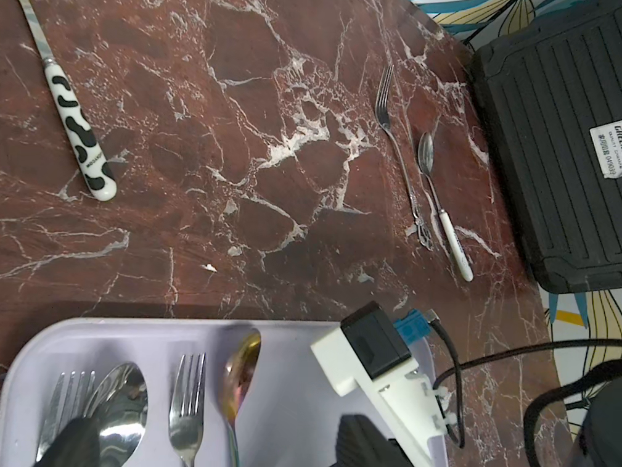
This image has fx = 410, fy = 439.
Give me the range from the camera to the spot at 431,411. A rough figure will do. 26 cm
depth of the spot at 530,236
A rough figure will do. 71 cm
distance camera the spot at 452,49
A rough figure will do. 73 cm
